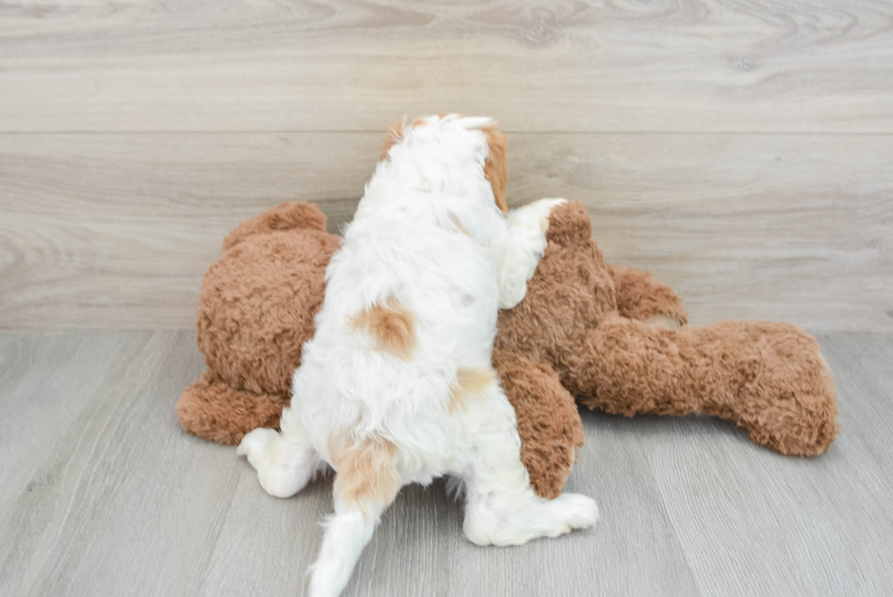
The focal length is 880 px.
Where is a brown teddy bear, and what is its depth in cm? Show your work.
Pixel: (532, 348)
Edge pixels: (200, 312), (833, 380)
Span in pixels = sqrt((833 - 200)^2 + (380 - 312)^2) = 637 px
True span ≈ 50.0 cm
Depth = focal length * true span / span in pixels = 880 * 50.0 / 637 = 69.1 cm
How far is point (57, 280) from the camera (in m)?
0.833
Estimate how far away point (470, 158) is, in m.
0.635
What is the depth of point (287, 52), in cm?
73.0
